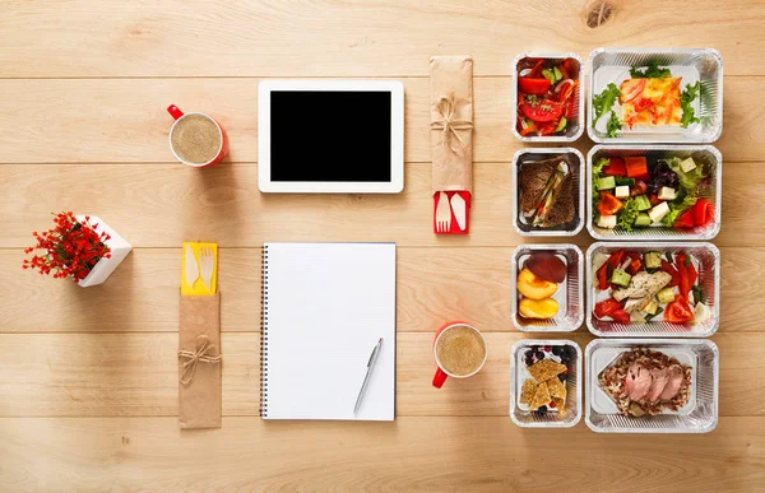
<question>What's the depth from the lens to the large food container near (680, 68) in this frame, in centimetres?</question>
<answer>Close to 99.0 centimetres.</answer>
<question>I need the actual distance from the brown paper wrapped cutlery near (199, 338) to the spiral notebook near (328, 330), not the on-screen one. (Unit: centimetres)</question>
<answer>~21.6 centimetres</answer>
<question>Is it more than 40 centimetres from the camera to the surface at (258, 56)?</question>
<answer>yep</answer>
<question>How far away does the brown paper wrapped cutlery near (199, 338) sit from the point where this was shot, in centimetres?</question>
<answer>I'd say 100.6 centimetres.</answer>
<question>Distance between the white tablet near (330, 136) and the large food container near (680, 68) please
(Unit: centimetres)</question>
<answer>approx 58.7 centimetres</answer>
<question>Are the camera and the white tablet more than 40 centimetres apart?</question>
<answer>yep</answer>
